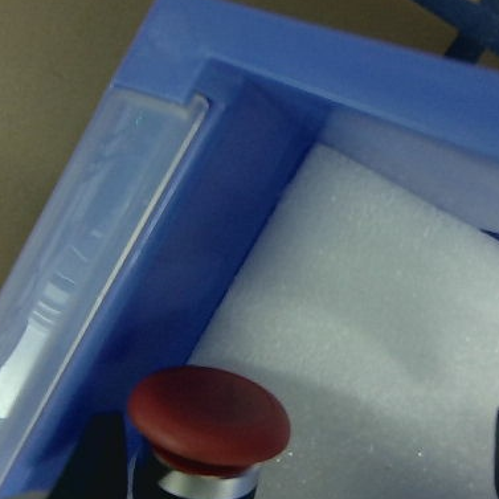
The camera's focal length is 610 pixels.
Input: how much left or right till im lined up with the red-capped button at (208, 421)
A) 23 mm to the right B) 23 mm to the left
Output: B
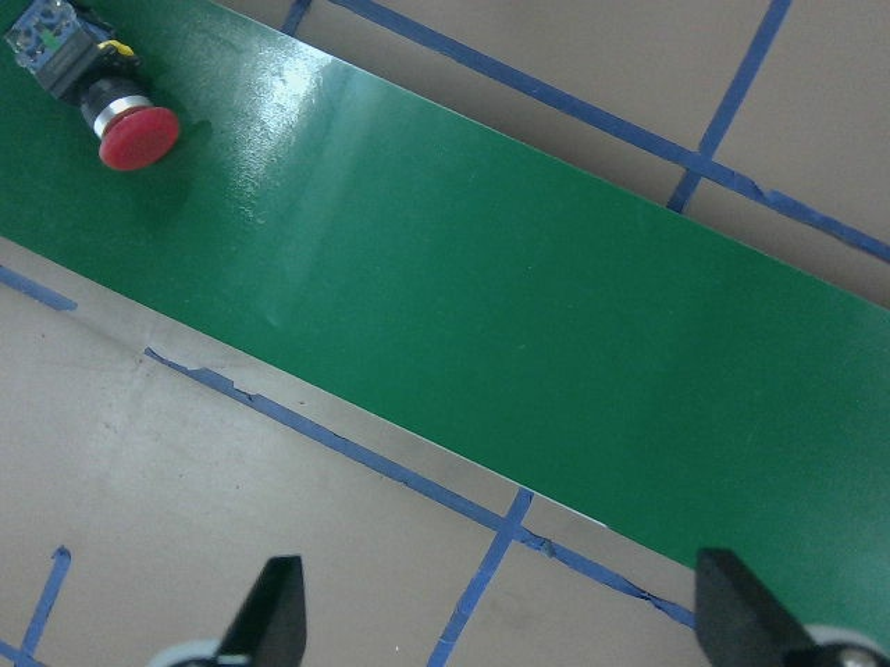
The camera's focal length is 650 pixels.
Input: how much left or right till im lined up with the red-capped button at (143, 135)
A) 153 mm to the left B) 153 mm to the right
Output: A
